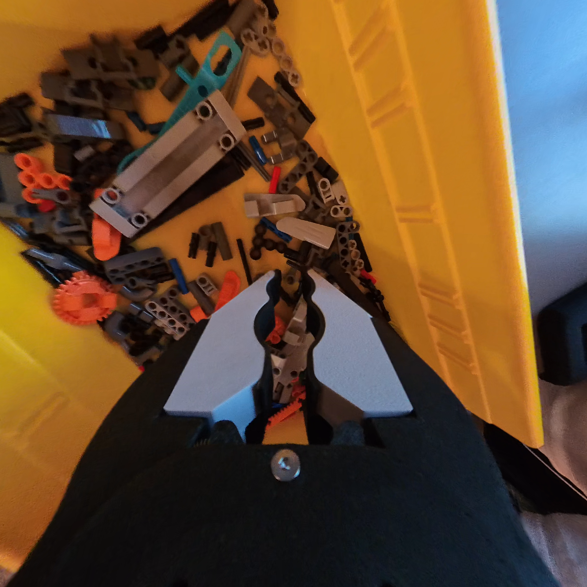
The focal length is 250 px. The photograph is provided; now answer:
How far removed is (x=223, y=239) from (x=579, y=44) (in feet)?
0.91

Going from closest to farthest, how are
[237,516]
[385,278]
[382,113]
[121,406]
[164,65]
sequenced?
[237,516], [121,406], [382,113], [164,65], [385,278]

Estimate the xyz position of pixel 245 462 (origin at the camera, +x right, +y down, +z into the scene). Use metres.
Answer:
(-0.010, 0.035, 0.051)

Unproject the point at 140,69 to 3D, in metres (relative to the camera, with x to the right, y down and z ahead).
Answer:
(-0.076, -0.111, 0.122)

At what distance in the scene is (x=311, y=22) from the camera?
0.371 ft

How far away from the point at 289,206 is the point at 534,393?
15.8 centimetres

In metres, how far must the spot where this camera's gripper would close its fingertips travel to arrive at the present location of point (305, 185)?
0.06

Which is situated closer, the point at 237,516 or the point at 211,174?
the point at 237,516

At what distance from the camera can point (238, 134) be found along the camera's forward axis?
0.13 m

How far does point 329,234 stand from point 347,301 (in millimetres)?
73

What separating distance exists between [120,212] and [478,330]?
19.7cm

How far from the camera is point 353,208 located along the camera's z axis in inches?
6.48

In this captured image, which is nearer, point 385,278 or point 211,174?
point 211,174

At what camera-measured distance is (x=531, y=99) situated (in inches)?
6.88

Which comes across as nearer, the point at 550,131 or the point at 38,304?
the point at 38,304

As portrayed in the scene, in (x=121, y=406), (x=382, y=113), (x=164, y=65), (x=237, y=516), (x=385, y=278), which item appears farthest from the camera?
(x=385, y=278)

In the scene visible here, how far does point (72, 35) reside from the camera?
0.11 meters

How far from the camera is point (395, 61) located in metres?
0.09

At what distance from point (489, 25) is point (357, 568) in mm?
122

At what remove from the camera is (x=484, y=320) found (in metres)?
0.12

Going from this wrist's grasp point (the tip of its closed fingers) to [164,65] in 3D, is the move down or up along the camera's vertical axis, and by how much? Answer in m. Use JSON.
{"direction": "up", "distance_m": 0.105}

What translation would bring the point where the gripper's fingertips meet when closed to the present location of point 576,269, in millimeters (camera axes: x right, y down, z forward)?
(267, -9, 80)

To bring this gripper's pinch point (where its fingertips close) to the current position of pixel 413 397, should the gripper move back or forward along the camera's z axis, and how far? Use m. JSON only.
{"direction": "back", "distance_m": 0.086}

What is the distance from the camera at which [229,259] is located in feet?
0.55

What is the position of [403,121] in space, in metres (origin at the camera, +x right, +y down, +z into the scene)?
(0.044, -0.069, 0.098)

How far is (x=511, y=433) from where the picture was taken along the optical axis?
5.57 inches

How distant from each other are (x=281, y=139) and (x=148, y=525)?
6.28 inches
